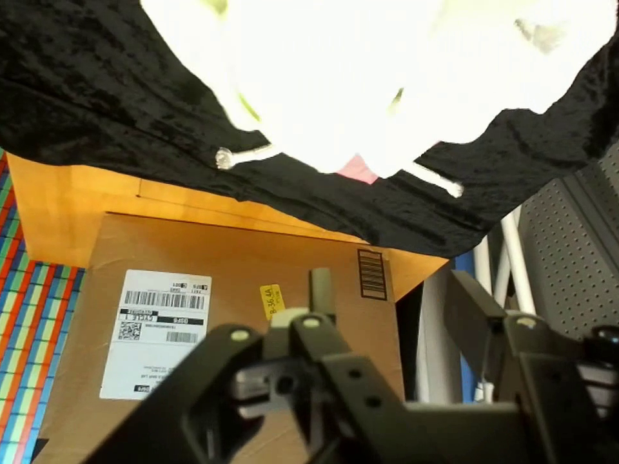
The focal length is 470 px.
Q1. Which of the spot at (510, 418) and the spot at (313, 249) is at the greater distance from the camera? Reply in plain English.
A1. Of the spot at (510, 418) and the spot at (313, 249), the more distant from the viewpoint is the spot at (313, 249).

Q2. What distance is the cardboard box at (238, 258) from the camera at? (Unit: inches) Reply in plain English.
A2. The range from the camera to the cardboard box at (238, 258) is 24.4 inches.

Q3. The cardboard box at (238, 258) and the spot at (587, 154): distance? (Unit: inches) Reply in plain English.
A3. Taking depth into account, the cardboard box at (238, 258) and the spot at (587, 154) are 16.7 inches apart.

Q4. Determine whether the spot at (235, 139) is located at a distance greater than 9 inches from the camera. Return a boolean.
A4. True

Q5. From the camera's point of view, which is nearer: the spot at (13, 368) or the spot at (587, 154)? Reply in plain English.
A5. Checking the spot at (13, 368) against the spot at (587, 154), the one with less depth is the spot at (587, 154).

